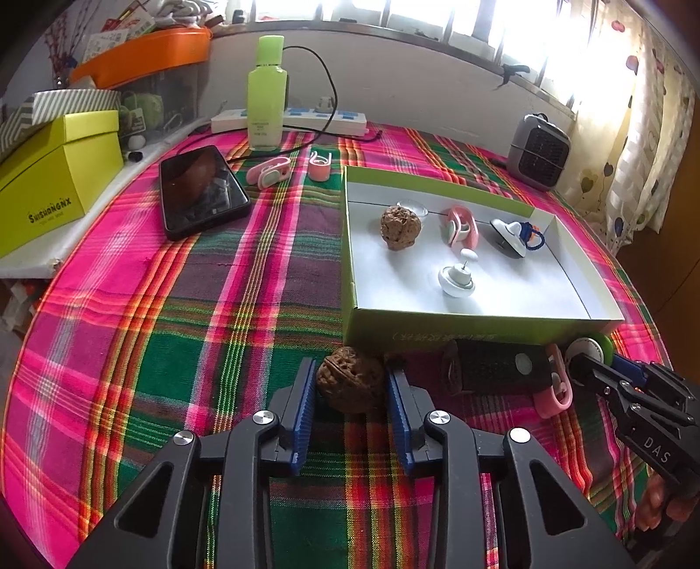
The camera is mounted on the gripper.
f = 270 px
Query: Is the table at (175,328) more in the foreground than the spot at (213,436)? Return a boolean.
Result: False
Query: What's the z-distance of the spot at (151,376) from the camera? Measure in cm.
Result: Approx. 10.9 centimetres
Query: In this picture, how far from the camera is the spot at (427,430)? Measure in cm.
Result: Approx. 7.3 centimetres
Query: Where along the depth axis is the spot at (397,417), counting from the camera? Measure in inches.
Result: Approx. 3.3 inches
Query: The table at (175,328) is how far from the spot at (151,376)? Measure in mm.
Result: Approx. 31 millimetres
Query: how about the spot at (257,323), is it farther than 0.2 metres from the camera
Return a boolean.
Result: False
